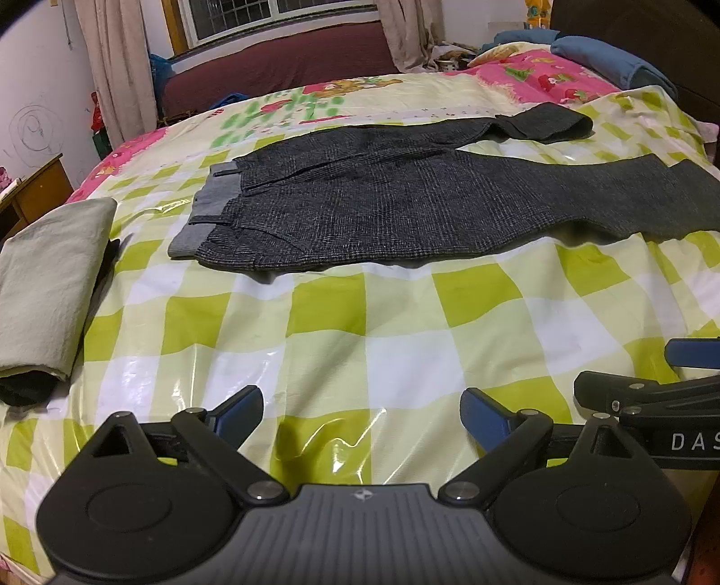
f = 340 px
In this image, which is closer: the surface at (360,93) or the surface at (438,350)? The surface at (438,350)
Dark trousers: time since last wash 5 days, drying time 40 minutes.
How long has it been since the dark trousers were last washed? 5 days
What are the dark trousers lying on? A shiny checked cover
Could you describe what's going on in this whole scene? A dark pair of trousers is laid out on a large surface covered with a shiny green and white checked sheet. A two-fingered black gripper with blue tips reaches in from the bottom of the view. Behind it are a window, curtains and some blue cushions or folded fabric, with a beige folded cloth at the left.
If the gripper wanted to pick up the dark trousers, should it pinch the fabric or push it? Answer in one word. Pinch
